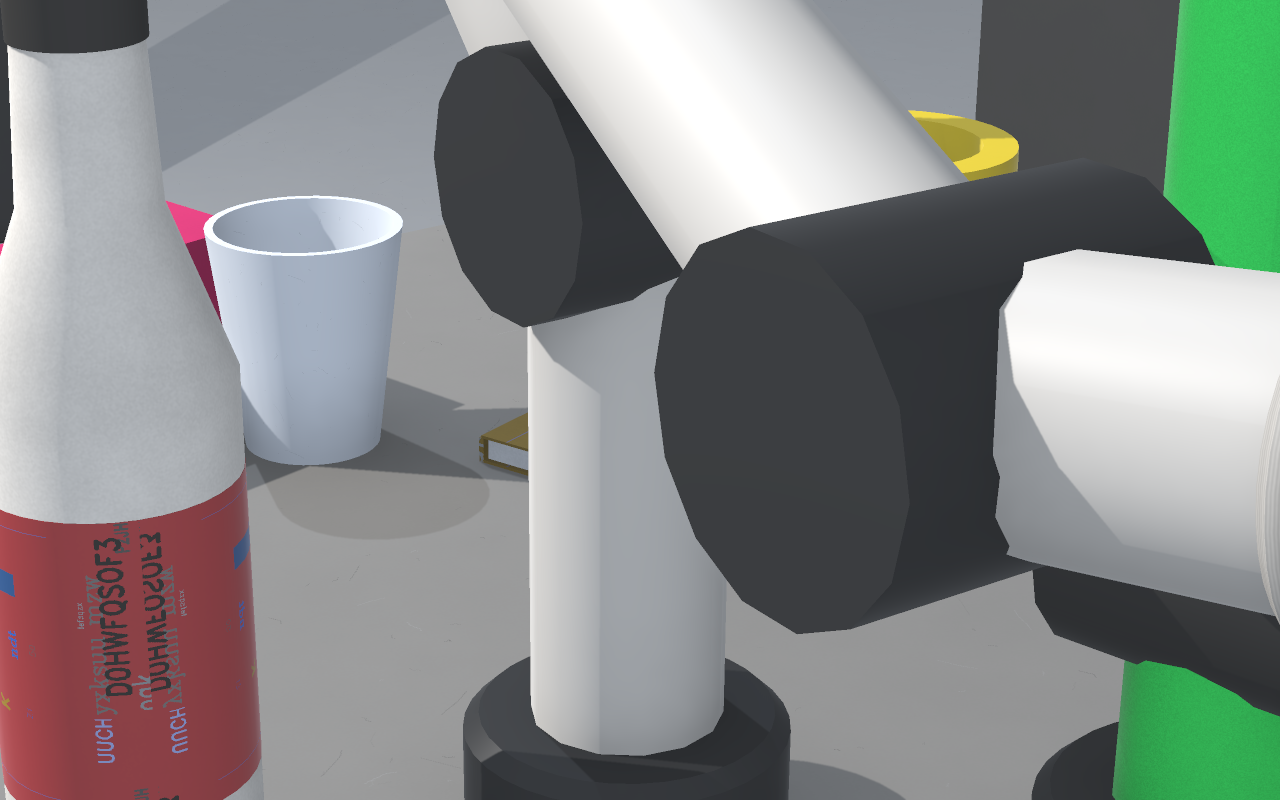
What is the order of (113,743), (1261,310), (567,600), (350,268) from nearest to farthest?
(1261,310)
(113,743)
(567,600)
(350,268)

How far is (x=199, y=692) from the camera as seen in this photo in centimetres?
54.9

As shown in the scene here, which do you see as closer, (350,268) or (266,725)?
(266,725)

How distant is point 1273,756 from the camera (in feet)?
1.783

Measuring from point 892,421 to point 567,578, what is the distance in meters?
0.245

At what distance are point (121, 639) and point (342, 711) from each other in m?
0.156

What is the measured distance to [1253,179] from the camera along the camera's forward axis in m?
0.497

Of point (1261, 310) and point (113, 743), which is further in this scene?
point (113, 743)

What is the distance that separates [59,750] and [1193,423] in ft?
1.006

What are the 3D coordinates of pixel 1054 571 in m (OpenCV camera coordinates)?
(0.093, 0.039, 0.550)

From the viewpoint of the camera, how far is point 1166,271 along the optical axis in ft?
1.156

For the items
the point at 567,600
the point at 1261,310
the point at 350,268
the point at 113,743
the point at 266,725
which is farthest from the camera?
the point at 350,268

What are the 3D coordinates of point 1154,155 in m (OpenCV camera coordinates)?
(0.256, -0.121, 1.216)

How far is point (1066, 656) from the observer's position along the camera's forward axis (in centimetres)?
71.8

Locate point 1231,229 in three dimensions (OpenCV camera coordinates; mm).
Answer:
(122, -35, 504)

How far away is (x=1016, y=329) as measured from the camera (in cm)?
35.3

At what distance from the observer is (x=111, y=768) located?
54.6cm

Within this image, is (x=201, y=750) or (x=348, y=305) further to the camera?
(x=348, y=305)

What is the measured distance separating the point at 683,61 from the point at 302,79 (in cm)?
428.5

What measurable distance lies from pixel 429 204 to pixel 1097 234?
11.677ft

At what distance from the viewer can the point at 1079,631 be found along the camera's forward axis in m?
0.559

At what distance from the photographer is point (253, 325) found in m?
0.822

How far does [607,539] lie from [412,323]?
419 millimetres
